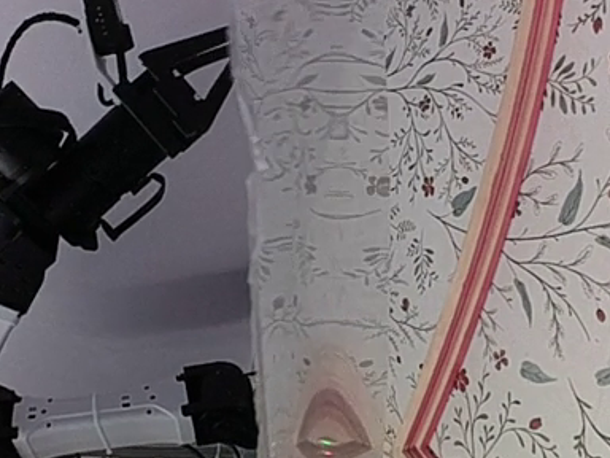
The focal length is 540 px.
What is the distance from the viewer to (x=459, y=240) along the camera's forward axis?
41.1 centimetres

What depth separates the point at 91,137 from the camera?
0.369 meters

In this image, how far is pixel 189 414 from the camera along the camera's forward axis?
51.9cm

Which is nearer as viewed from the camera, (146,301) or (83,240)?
(83,240)

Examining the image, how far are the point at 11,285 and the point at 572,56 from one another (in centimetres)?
43.7

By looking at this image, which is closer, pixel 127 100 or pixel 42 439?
pixel 127 100

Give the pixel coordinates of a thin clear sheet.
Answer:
(297,156)

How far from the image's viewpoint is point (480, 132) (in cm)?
39.6

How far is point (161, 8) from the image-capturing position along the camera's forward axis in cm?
58.7

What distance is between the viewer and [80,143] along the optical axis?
14.63 inches

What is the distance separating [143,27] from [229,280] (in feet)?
1.178

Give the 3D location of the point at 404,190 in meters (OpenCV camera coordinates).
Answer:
(0.091, -0.035, 0.489)

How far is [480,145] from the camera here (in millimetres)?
395

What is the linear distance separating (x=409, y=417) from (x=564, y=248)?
0.641 ft

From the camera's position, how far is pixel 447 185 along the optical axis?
430mm

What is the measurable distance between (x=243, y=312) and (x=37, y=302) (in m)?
0.294

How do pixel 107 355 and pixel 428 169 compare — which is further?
pixel 107 355

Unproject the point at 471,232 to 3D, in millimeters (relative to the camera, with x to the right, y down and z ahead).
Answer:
(119, 3, 377)
